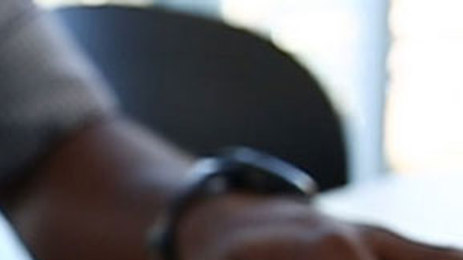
measured depth of the wristwatch (centimetres)	85
